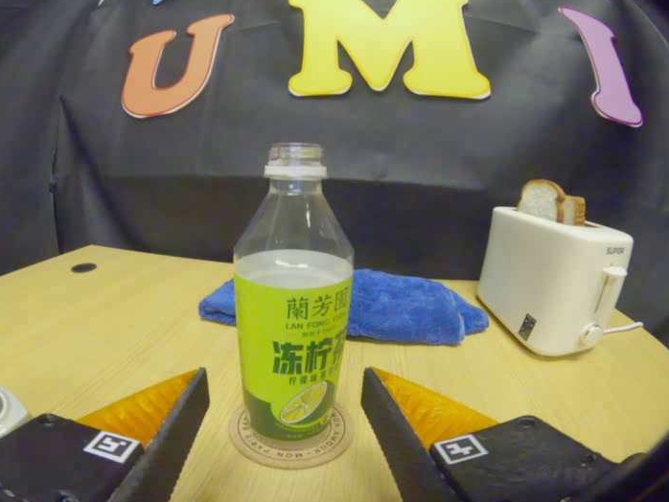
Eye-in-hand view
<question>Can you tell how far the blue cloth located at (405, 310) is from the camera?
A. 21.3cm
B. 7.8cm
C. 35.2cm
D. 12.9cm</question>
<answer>C</answer>
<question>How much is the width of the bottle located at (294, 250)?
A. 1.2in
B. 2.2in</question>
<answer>B</answer>
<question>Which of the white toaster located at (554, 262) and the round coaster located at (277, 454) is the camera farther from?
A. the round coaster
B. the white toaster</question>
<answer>B</answer>
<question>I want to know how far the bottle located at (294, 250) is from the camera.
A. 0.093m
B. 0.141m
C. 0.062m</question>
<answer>B</answer>
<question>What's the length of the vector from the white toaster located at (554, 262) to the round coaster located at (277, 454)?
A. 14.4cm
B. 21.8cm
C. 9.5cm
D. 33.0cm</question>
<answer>D</answer>
